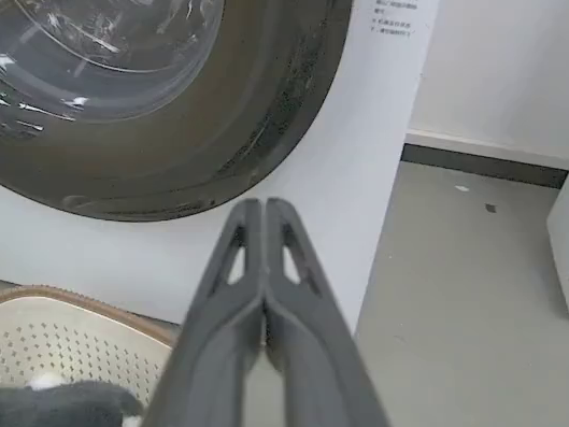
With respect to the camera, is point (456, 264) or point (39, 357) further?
point (456, 264)

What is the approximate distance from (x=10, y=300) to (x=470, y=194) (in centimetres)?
78.3

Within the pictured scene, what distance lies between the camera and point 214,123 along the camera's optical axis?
0.44 m

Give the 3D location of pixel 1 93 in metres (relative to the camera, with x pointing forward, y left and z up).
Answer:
(0.495, 0.277, 0.118)

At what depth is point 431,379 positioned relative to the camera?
2.269 ft

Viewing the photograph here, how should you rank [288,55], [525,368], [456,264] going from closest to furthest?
[288,55]
[525,368]
[456,264]

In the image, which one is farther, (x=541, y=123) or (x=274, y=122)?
(x=541, y=123)

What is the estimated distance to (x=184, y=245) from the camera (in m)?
0.58

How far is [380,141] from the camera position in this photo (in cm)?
44.7

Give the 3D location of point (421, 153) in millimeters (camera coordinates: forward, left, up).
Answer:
(1022, -260, 117)

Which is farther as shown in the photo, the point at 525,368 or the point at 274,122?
the point at 525,368

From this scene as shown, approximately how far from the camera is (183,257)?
1.952 ft

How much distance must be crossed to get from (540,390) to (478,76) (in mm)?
507

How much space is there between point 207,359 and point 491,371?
2.344 ft

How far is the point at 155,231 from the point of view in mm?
578

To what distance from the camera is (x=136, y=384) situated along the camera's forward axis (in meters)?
0.56

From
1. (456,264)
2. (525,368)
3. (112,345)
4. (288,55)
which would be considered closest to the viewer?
(288,55)

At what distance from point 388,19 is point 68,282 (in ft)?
1.69

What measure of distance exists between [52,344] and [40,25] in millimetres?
346

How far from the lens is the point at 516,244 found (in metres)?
0.89

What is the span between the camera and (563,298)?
2.658 ft

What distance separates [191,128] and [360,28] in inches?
6.50

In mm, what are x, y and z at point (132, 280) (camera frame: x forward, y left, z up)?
(640, 185, -81)
